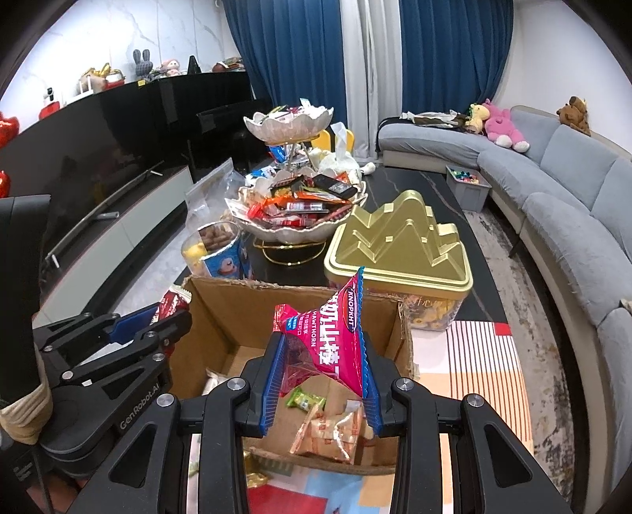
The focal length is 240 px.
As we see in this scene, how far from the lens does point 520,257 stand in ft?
3.30

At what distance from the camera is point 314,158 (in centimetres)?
77.0

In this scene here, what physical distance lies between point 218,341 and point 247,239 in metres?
0.30

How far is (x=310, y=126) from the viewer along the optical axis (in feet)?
1.37

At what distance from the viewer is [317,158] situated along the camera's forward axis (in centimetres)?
77.0

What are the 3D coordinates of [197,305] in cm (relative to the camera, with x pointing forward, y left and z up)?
(26.3, 14.6, -4.0)

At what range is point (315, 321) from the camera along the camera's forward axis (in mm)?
107

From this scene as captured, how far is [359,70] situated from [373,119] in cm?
54.6

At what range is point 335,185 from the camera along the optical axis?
1.560 ft

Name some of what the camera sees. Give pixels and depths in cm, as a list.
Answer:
- pouch (336, 336): 9.9 cm

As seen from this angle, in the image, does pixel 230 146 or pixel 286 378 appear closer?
pixel 286 378

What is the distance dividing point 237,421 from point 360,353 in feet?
0.17

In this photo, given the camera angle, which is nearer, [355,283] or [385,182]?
[355,283]

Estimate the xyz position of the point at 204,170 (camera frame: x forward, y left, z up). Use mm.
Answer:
(1589, 876, 773)

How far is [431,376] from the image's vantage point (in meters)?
0.29

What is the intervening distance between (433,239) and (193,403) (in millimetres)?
296

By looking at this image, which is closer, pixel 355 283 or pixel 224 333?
pixel 355 283

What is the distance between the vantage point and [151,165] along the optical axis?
134.1 centimetres
